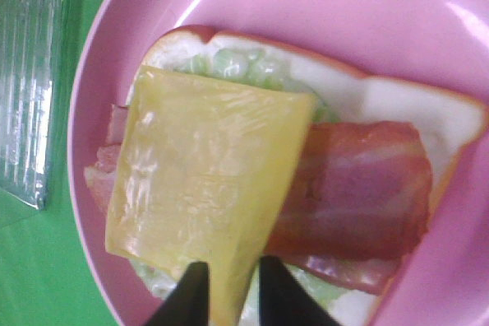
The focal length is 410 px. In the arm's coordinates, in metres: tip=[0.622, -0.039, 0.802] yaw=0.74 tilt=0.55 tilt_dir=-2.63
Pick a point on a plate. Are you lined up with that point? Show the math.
Plate: at (429, 325)
Going straight down, the gripper lands at: (241, 276)
Error right in the image ≈ 0.052 m
Error up in the image ≈ -0.026 m
Image right, in the arm's axes = (cos(yaw), sin(yaw)) = (cos(0.74), sin(0.74)) = (0.738, 0.674)
Image up, in the arm's axes = (-sin(yaw), cos(yaw)) = (-0.674, 0.738)
Move = error right × image right + error up × image up = 0.052 × (0.738, 0.674) + (-0.026) × (-0.674, 0.738) = (0.056, 0.016) m
New position = tip + move = (0.622, -0.039) + (0.056, 0.016) = (0.678, -0.023) m
Distance to move = √(0.056² + 0.016²) = 0.058 m
Lined up (within 0.02 m)? 0.058 ≥ 0.02, so no
